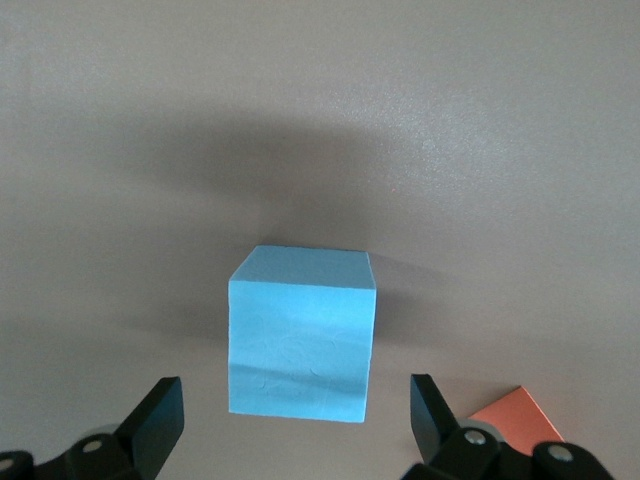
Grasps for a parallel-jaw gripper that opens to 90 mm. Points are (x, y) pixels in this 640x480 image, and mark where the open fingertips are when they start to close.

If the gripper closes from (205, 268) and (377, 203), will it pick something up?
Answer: No

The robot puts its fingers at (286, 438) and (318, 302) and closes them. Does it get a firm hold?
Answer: No

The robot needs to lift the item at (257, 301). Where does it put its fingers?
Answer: [[223, 316], [390, 328]]

